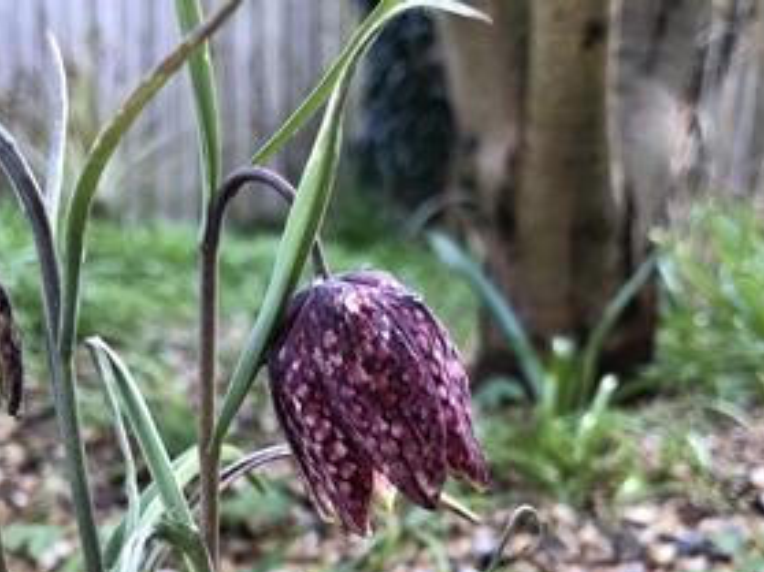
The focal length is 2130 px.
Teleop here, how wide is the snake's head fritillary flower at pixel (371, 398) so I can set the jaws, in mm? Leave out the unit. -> 32
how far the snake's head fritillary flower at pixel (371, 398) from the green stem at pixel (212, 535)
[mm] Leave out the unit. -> 43
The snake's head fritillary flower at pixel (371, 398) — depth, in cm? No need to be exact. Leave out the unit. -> 36
